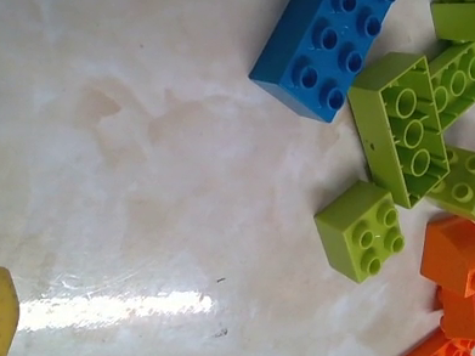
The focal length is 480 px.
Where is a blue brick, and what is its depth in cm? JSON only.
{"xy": [329, 26], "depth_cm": 17.0}
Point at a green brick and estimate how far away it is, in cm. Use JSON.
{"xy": [361, 231], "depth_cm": 20.3}
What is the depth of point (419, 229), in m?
0.266
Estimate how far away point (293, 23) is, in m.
0.178
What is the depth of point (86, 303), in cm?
16.3
